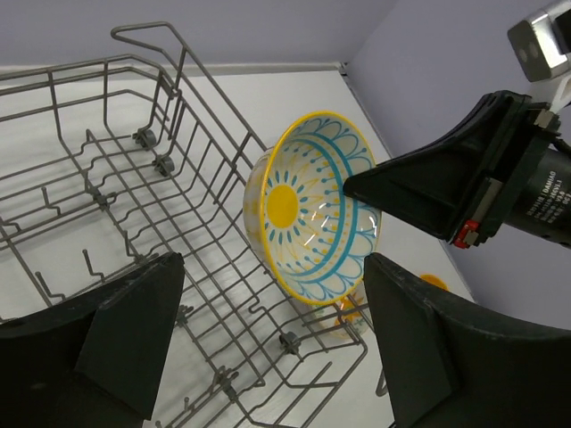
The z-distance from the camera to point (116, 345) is 9.1 centimetres.
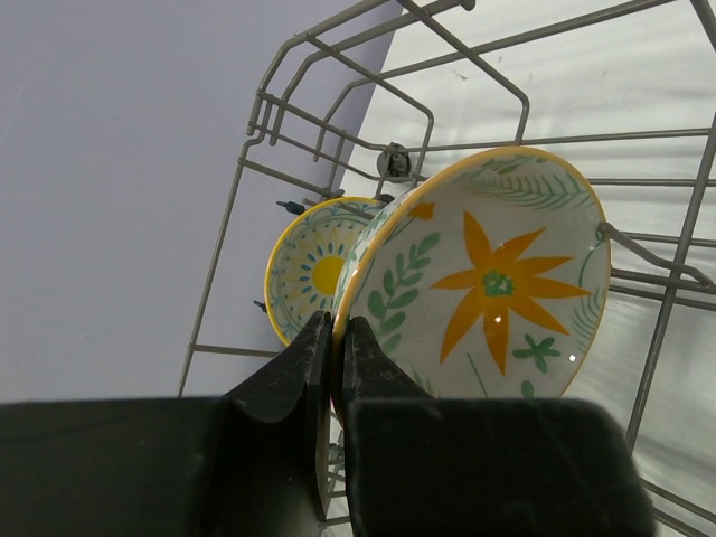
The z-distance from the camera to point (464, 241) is 18.0 centimetres.
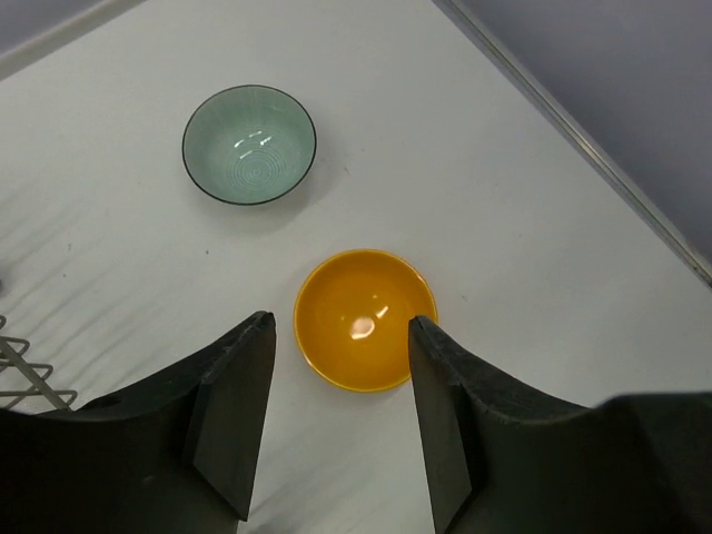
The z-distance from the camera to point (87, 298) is 38.4 centimetres.
